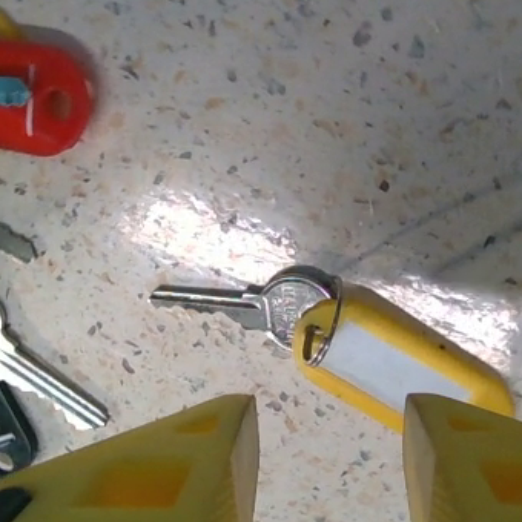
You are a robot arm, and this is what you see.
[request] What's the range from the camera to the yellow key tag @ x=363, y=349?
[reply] 12.0 cm
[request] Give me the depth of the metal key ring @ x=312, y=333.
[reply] 12.1 cm
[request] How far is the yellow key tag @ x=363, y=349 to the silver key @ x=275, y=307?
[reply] 2.0 cm
